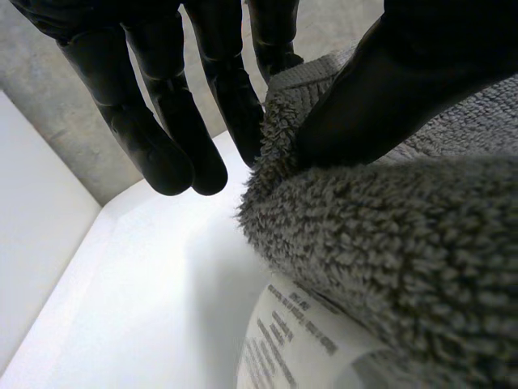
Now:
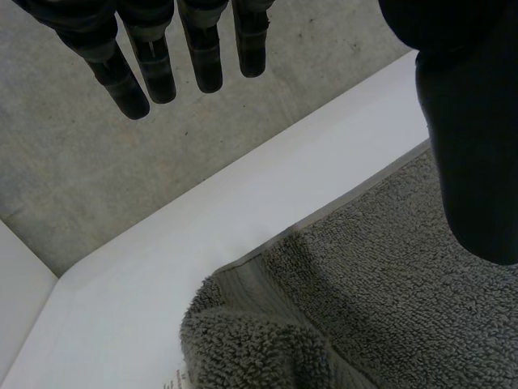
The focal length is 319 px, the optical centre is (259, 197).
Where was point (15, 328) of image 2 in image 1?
[60, 249]
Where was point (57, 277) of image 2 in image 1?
[101, 206]
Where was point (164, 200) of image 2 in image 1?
[213, 132]
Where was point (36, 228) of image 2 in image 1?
[79, 153]
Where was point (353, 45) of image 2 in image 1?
out of view
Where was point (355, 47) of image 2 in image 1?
out of view
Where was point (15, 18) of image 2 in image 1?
out of view
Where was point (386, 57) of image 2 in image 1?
out of view
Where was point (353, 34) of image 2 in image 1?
out of view
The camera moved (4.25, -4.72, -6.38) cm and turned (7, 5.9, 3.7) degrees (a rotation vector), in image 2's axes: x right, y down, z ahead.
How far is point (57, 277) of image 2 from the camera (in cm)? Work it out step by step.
Match in image 1: (101, 206)
Lens distortion: small
With the camera's turn undone = (101, 206) rotated by (-7, -5.9, -3.7) degrees = (58, 259)
Parallax in y = 259 − 277 = -18 px
Pixels from centre = 259 − 197 = 62 px
Depth = (focal length × move down − pixels from centre × move ahead) / parallax = (319 × (-4.72) − 62 × (-6.38)) / (-18) = (-1505.68 − (-395.56)) / (-18) = -1110.12 / (-18) = 61.7 cm
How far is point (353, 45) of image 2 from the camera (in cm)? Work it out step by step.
Match in image 1: out of view, so can't triangulate
Depth ≈ 70.1 cm
